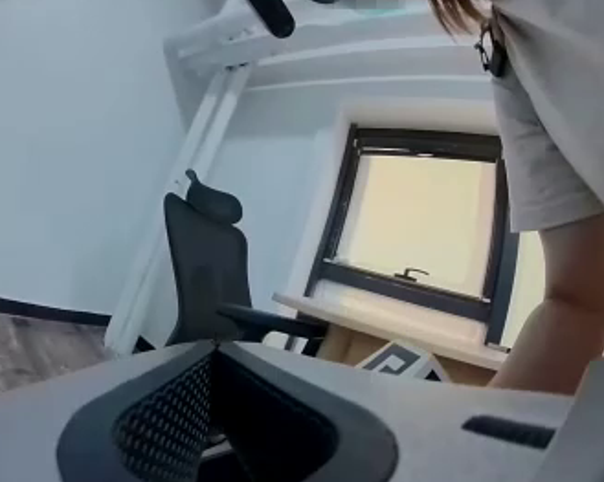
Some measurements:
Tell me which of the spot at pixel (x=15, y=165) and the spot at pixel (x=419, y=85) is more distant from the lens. Comparing how far the spot at pixel (x=15, y=165) and the spot at pixel (x=419, y=85) are from the camera, the farther is the spot at pixel (x=419, y=85).
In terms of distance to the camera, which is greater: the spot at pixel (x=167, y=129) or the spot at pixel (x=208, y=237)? Of the spot at pixel (x=167, y=129) and the spot at pixel (x=208, y=237), the one farther from the camera is the spot at pixel (x=167, y=129).
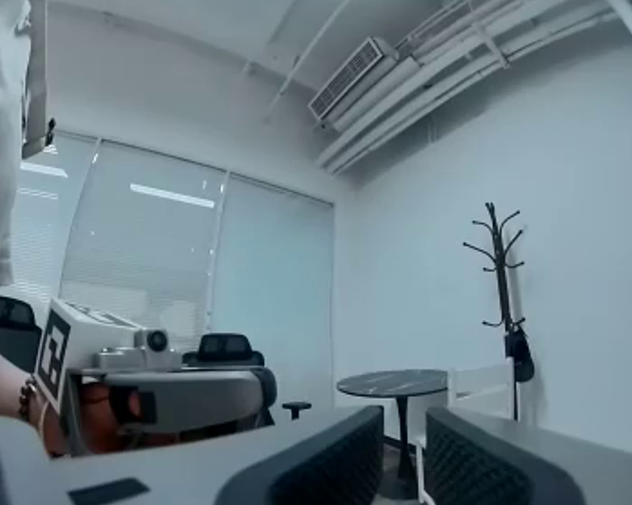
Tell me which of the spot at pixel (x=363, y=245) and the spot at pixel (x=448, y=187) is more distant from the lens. Comparing how far the spot at pixel (x=363, y=245) and the spot at pixel (x=448, y=187) are from the camera, the farther is the spot at pixel (x=363, y=245).
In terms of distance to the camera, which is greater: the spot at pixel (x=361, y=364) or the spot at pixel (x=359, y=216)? Of the spot at pixel (x=361, y=364) and the spot at pixel (x=359, y=216), the one farther from the camera is the spot at pixel (x=359, y=216).
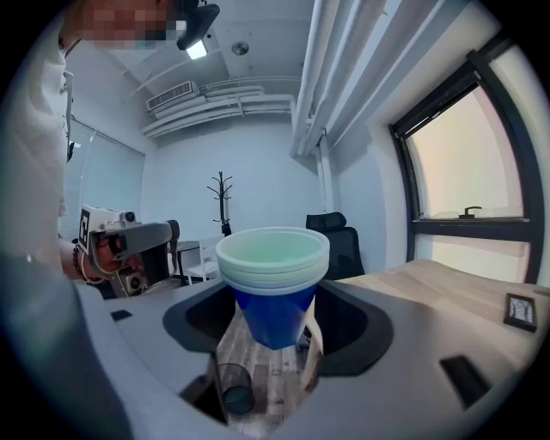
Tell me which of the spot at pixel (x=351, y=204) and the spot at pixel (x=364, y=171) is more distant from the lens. Comparing how far the spot at pixel (x=351, y=204) and the spot at pixel (x=364, y=171) are from the camera, the farther is the spot at pixel (x=351, y=204).
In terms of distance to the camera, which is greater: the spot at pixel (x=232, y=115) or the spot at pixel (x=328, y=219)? Of the spot at pixel (x=232, y=115) and the spot at pixel (x=328, y=219), the one farther from the camera is the spot at pixel (x=232, y=115).
